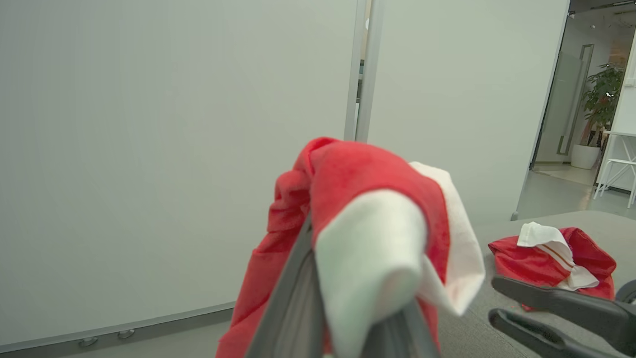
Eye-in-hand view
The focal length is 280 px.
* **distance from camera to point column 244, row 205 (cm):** 75
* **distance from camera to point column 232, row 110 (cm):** 67
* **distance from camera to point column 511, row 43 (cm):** 100
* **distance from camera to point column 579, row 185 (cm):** 325
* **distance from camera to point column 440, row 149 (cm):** 99
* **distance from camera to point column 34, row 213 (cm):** 56
